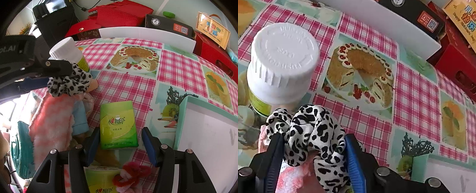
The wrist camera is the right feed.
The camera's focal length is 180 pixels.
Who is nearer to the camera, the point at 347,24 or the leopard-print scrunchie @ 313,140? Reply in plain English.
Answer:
In this photo, of the point at 347,24 and the leopard-print scrunchie @ 313,140, the one closer to the camera is the leopard-print scrunchie @ 313,140.
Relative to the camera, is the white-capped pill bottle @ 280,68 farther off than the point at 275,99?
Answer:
No
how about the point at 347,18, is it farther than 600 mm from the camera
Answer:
No
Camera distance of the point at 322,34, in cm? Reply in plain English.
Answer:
The distance between the lens and the point at 322,34 is 26.2 cm.
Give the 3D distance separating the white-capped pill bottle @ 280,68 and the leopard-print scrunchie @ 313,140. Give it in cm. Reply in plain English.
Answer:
Taking depth into account, the white-capped pill bottle @ 280,68 and the leopard-print scrunchie @ 313,140 are 5.0 cm apart.
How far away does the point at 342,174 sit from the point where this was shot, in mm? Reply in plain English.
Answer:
The point at 342,174 appears at a camera distance of 104 mm.
